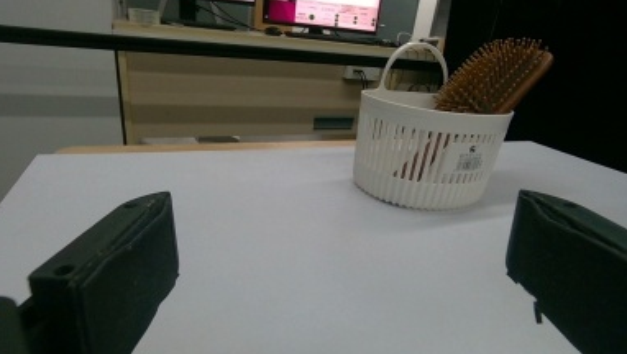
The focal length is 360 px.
Query: I'd like to know the distance between the surface at <347, 72> and the surface at <5, 130>.
Result: 1.310 meters
Query: Nearer to camera: the surface at <220, 27>, or the surface at <603, 190>?
Result: the surface at <603, 190>
Query: Find the distance between the surface at <324, 331> and the camera.
Result: 0.199 meters
Query: Checking: how far is the surface at <164, 328> from my camera right now?
Result: 0.187 meters
Query: Estimate the real-world distance between the surface at <220, 27> and the surface at <603, 190>.
Result: 1.518 meters
Query: Judge whether the surface at <156, 264> lies more than 0.047 meters away from the camera. (Y/N)
Result: Y
Query: Estimate how far from the lens the surface at <5, 130> is.
Result: 1.144 meters
Query: So is the surface at <347, 72> further from the camera than 1.1 meters, would you say? (Y/N)
Result: Y
